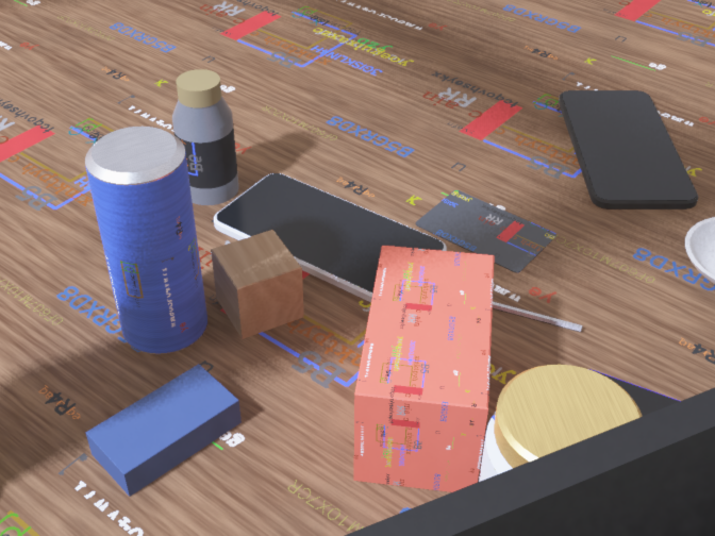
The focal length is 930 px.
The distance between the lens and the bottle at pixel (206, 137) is 0.645 meters.
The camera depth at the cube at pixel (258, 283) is 0.555 meters.
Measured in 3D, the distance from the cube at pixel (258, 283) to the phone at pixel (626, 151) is 0.332 meters.
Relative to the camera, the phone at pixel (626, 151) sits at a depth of 0.725 meters.
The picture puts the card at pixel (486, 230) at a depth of 0.661 meters.
